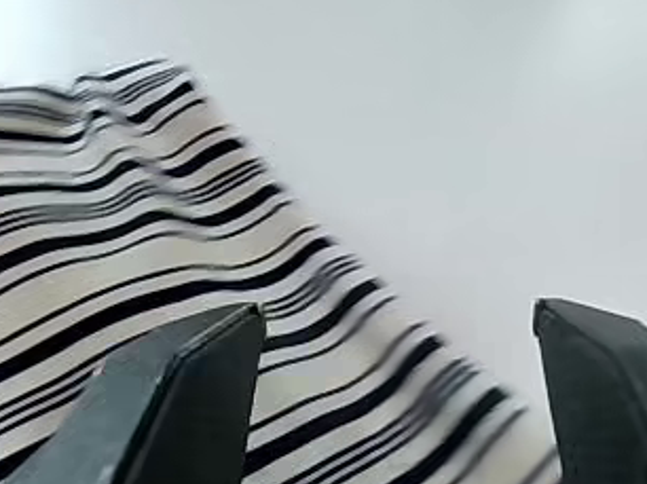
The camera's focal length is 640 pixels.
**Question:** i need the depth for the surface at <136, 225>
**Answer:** It's 18.5 cm away.

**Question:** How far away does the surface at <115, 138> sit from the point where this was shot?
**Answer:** Maybe 20.9 cm.

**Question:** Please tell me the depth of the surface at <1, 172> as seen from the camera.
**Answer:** Roughly 18.9 cm.

